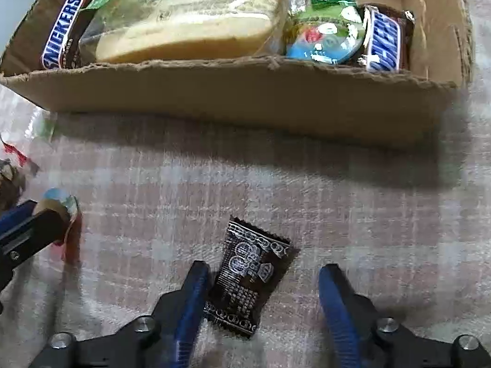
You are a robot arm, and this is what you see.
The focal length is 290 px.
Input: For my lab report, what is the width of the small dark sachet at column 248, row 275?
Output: approximately 27 millimeters
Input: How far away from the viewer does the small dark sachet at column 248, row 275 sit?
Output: approximately 125 millimeters
